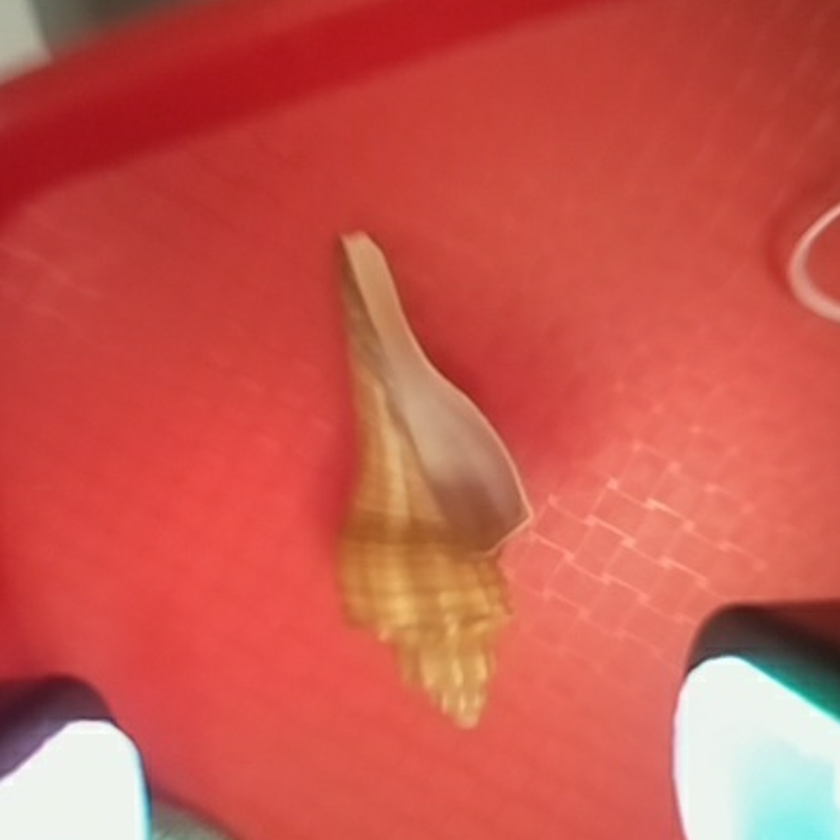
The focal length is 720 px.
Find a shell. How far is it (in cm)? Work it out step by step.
Location: (421, 499)
Endpoints: (353, 480), (518, 480)
Size in pixels = 518 − 353 = 165 px
Actual size ≈ 2.6 cm
Distance from the camera = focal length × actual size ÷ size in pixels = 720 × 2.6 ÷ 165 = 11.3 cm
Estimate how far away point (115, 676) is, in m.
0.14
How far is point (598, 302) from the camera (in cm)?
12.7
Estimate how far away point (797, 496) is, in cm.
12.9
